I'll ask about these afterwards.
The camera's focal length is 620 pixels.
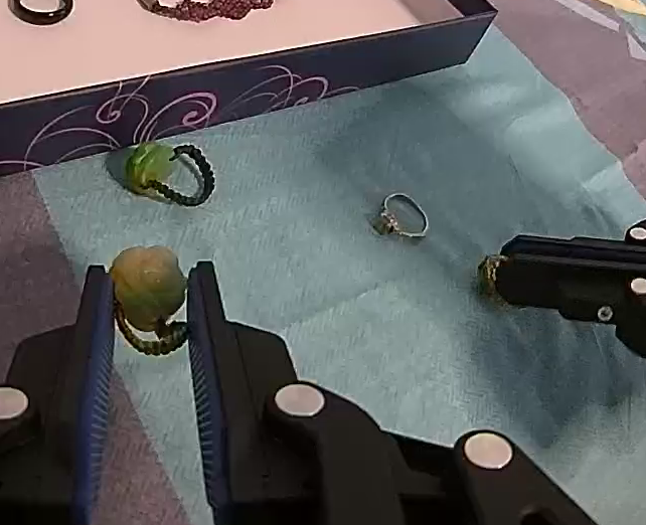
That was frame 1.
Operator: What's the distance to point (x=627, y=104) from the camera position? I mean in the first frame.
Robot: The depth is 12.9 inches.
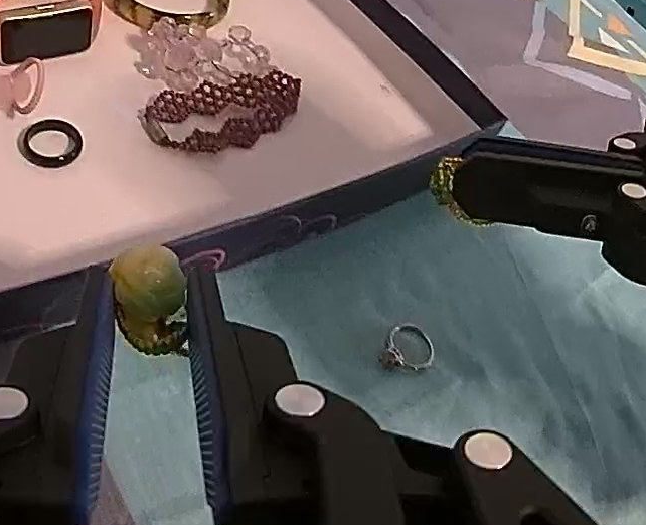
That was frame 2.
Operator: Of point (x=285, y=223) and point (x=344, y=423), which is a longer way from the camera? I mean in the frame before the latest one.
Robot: Point (x=285, y=223) is the more distant one.
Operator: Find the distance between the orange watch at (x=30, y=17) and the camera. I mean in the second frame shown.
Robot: Around 8.3 inches.
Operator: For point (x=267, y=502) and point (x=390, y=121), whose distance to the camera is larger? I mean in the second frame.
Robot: Point (x=390, y=121) is farther.
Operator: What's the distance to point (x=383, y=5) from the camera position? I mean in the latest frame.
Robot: It's about 11.7 inches away.
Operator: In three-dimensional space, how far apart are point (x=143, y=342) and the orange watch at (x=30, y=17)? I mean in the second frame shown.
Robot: Roughly 6.4 inches.
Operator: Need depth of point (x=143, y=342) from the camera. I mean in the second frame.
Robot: Looks like 4.9 inches.
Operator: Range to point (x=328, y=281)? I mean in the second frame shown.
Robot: Approximately 8.8 inches.
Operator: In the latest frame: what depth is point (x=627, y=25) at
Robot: It's roughly 19.0 inches from the lens.
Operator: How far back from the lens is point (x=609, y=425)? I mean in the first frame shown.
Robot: It's about 8.0 inches away.
